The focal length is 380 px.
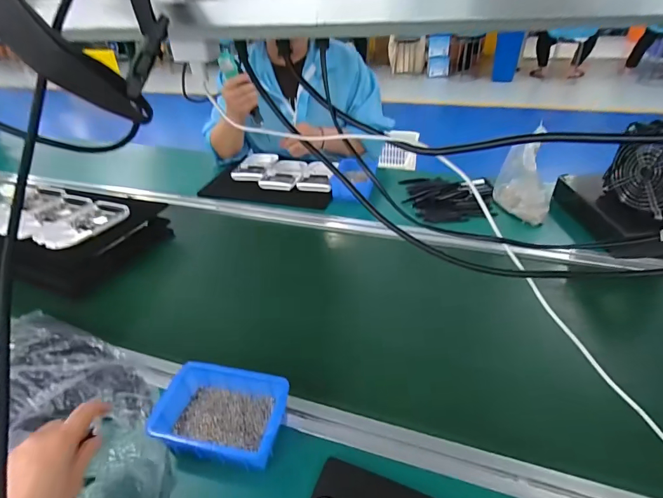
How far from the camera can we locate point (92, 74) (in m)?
0.229

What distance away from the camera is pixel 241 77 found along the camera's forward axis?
887 mm

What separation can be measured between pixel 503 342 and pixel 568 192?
0.431 metres

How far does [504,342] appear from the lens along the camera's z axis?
0.618m

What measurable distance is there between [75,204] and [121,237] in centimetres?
15.4

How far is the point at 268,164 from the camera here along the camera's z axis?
3.490 ft

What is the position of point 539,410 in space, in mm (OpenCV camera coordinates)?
(309, 240, 563)

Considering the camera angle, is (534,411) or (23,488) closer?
(23,488)

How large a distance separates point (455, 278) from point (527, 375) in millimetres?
193

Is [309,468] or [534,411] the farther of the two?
[534,411]

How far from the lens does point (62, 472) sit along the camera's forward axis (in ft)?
1.133

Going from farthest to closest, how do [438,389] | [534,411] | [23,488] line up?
[438,389] > [534,411] > [23,488]

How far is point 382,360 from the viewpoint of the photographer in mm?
758

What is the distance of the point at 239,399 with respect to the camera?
19.51 inches

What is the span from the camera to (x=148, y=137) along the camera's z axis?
0.994m

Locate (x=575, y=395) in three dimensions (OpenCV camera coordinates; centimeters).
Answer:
(33.1, 19.9, 51.5)

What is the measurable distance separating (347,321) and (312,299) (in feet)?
0.291

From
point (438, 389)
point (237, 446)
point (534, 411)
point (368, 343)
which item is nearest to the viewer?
point (237, 446)

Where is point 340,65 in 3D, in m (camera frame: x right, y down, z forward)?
(0.025, -0.488, 1.010)

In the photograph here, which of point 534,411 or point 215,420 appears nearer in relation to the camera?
point 215,420

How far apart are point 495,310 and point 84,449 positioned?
0.587 m

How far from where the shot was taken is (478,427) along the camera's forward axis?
2.069ft

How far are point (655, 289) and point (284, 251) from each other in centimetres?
68.8
